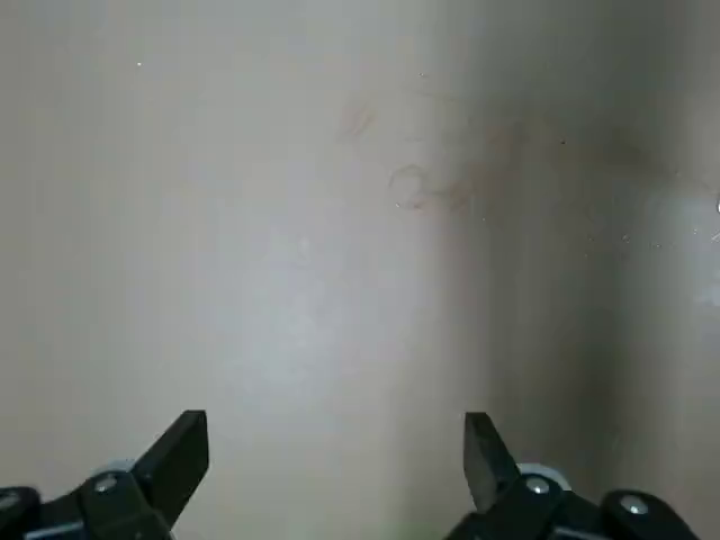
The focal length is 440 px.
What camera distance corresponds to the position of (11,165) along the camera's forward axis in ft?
1.925

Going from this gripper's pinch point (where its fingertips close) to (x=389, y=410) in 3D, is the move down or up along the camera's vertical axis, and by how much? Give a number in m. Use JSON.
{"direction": "down", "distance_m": 0.139}

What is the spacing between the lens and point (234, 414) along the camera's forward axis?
0.631 meters

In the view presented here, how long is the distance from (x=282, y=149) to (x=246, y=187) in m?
0.069

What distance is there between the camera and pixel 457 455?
622mm

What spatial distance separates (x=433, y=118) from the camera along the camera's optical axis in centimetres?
55.1

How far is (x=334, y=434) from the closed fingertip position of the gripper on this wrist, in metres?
0.505

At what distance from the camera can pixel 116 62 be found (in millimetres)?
559

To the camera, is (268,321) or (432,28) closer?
(432,28)

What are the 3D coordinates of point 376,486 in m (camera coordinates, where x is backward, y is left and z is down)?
(-0.638, -0.021, 0.309)

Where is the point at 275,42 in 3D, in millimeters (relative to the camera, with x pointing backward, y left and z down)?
(-546, 109, -295)

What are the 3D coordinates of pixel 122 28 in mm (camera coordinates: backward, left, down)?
(-551, 306, -316)

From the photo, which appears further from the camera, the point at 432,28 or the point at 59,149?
the point at 59,149

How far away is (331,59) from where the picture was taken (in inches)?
21.50

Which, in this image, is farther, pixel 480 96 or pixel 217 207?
pixel 217 207

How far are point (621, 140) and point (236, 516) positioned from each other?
754 mm

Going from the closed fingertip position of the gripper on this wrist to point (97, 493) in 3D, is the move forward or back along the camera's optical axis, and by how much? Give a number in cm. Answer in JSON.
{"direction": "back", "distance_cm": 6.3}

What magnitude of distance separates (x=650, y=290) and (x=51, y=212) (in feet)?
2.679

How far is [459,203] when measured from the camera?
566mm

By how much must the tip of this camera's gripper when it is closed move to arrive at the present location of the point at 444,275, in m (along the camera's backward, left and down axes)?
(-0.426, -0.119, -0.052)

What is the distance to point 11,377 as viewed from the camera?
2.095ft

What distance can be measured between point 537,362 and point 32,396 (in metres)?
0.734

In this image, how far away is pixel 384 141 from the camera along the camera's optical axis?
0.559m

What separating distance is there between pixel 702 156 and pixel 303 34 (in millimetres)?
523

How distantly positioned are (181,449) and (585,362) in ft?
1.947
